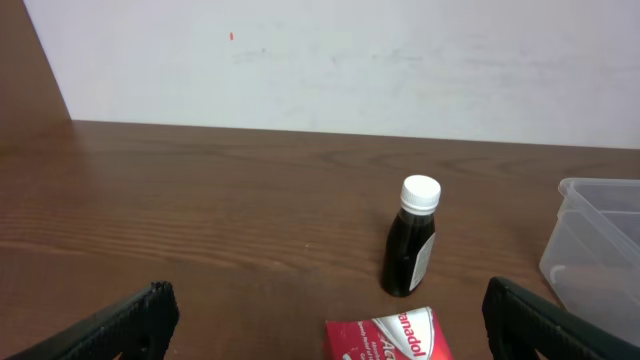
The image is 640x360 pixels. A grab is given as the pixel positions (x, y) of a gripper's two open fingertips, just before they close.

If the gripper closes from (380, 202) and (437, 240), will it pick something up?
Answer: Yes

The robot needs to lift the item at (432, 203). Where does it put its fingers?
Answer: [[385, 210], [447, 224]]

